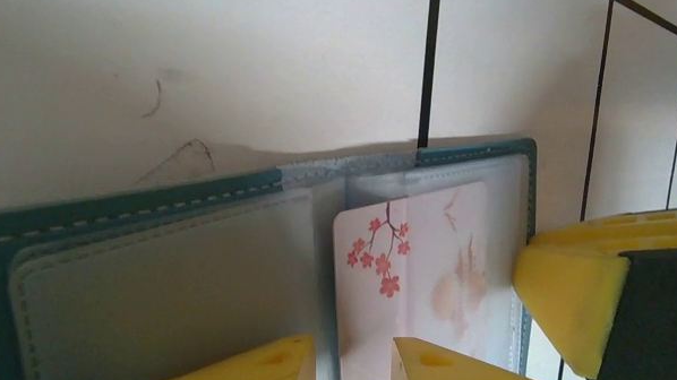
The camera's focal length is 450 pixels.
**Question:** Hey, is the hand aimed at the pale credit card at [422, 250] to within about 0.04m?
**Answer:** Yes.

**Question:** How far in front of the tool tip does the pale credit card at [422, 250] sit along the gripper's pointing direction, ignoring sideways offset? (in m)
**Answer:** Around 0.033m.

